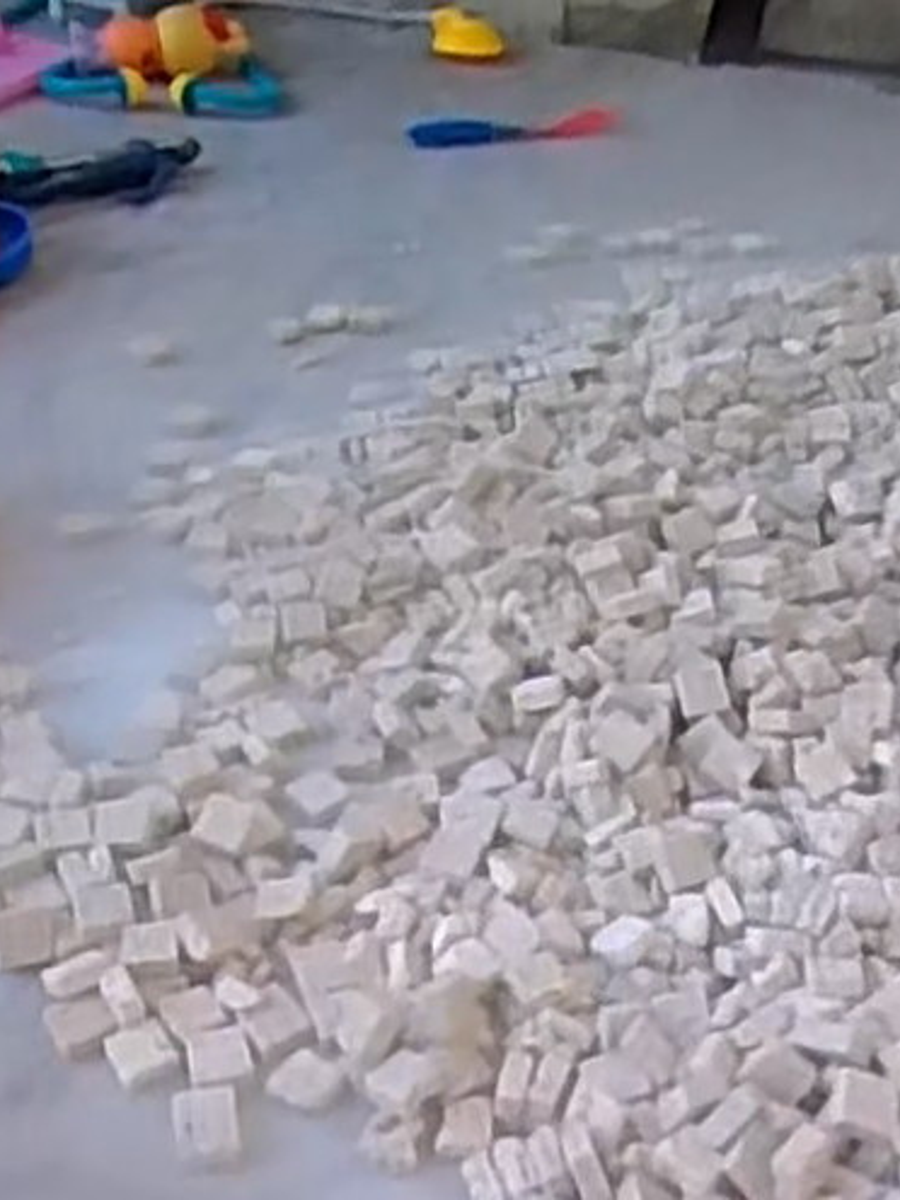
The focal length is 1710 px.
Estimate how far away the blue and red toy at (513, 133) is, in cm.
101.5
